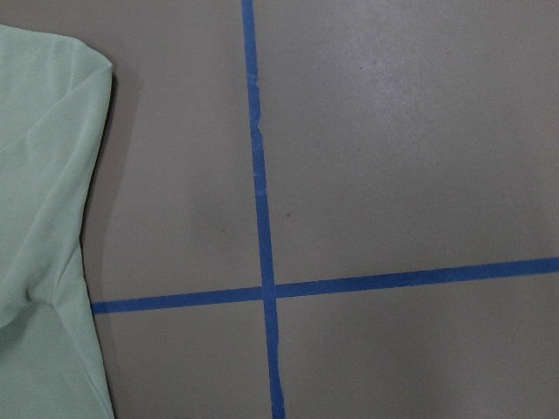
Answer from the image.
Pixel (169, 44) sits 36.5cm from the camera.
The distance between the lens and pixel (169, 110) is 35.3cm.
The depth of pixel (177, 177) is 34.1cm.
From the viewpoint of this photo, pixel (523, 22) is 29.9cm away.
